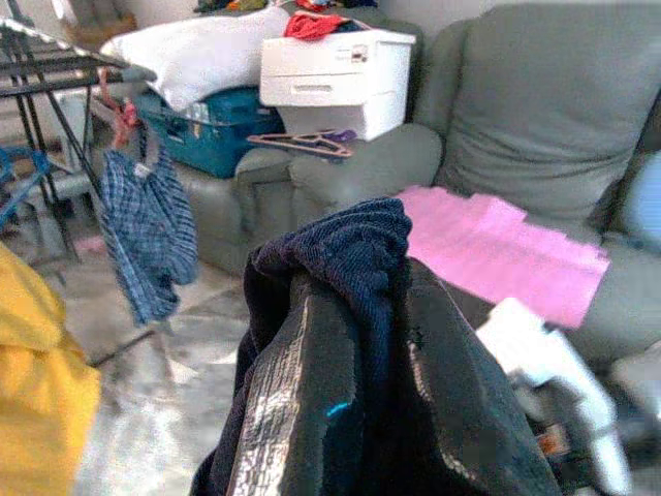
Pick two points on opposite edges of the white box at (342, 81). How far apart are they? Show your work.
Physical span: about 44.3 cm
Opposite edges: (262, 75), (407, 87)
Apparent span = sqrt((407 - 262)^2 + (87 - 75)^2) = 145 px
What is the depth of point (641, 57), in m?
0.937
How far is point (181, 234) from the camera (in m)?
0.939
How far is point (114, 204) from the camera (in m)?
0.799
